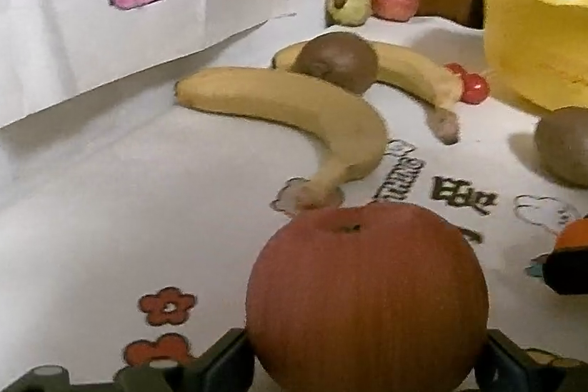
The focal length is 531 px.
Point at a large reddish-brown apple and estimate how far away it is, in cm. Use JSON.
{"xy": [367, 308], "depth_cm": 11.3}
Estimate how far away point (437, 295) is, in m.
0.116
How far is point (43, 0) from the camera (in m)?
0.206
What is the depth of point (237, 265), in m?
0.217
